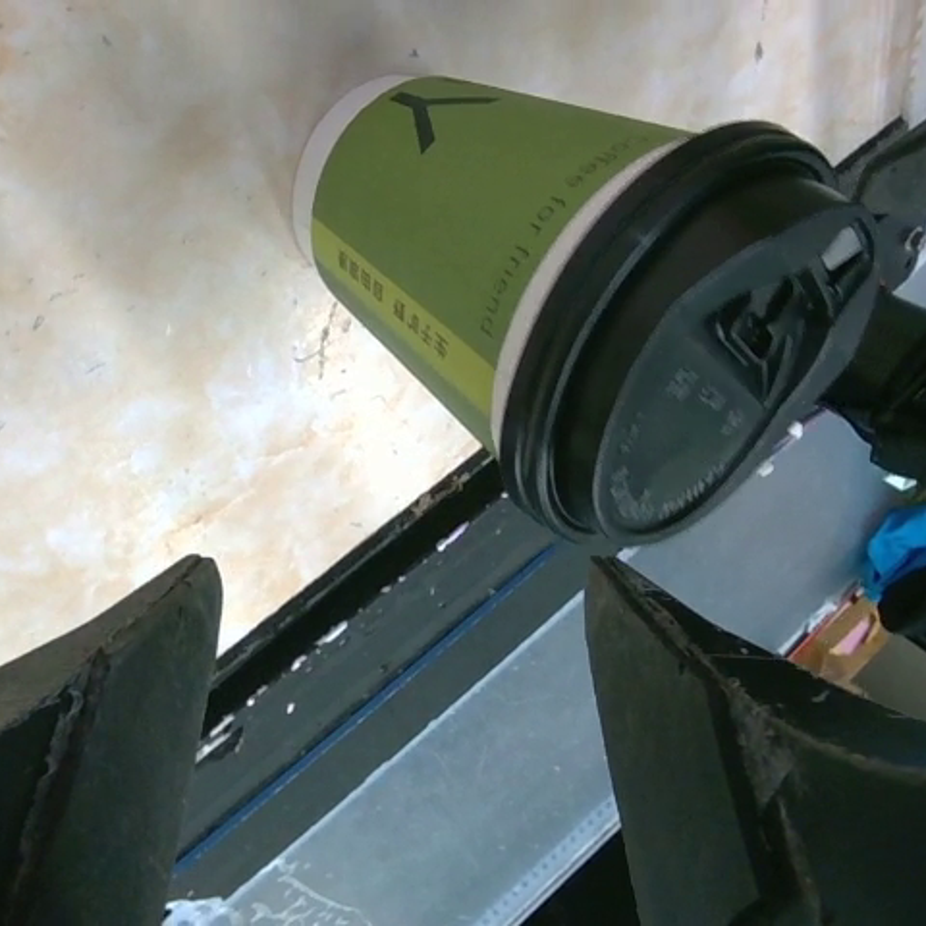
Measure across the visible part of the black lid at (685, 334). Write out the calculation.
True size: about 7.9 cm
Opposite edges: (524, 506), (830, 180)
Apparent size = sqrt((830 - 524)^2 + (506 - 180)^2) = 447 px
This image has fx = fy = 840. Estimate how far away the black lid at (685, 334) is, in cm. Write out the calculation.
Distance from the camera = focal length * true size / apparent size = 840 * 7.9 / 447 = 14.8 cm
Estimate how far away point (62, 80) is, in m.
0.17
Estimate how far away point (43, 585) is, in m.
0.24
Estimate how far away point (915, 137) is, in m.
0.18
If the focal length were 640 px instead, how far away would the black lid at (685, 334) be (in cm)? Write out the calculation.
Distance from the camera = focal length * true size / apparent size = 640 * 7.9 / 447 = 11.3 cm
